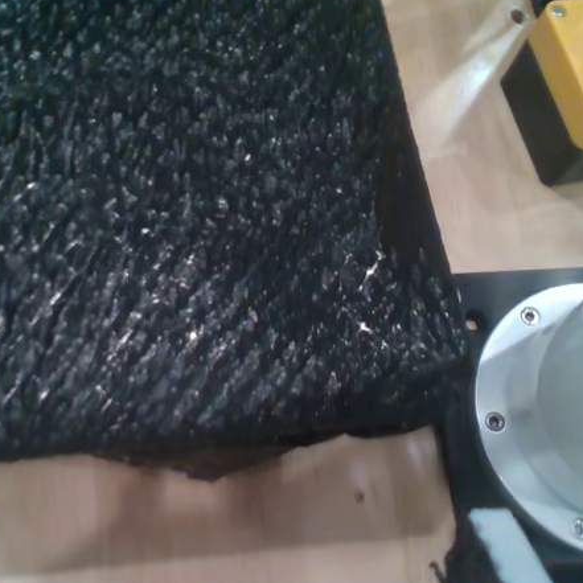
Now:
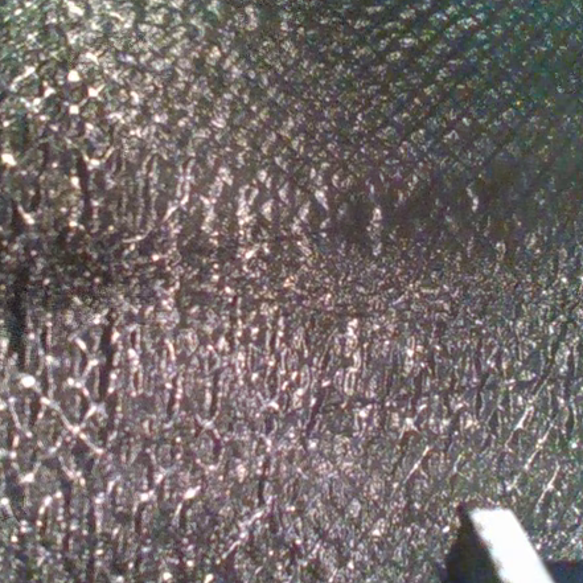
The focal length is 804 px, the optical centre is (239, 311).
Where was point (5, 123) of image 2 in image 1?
out of view
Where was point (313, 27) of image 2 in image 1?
out of view
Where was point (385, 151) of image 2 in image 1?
out of view
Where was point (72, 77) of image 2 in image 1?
out of view
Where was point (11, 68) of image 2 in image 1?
out of view
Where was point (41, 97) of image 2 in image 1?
out of view
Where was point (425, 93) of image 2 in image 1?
out of view
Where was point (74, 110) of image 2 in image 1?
out of view
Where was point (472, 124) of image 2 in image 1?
out of view
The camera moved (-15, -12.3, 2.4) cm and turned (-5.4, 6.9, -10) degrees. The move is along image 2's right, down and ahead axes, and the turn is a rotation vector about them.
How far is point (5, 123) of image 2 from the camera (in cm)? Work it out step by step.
Same point in image 1: out of view, so can't triangulate
Estimated depth ≈ 24.1 cm
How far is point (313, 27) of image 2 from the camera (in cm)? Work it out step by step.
Same point in image 1: out of view, so can't triangulate
Estimated depth ≈ 28.0 cm
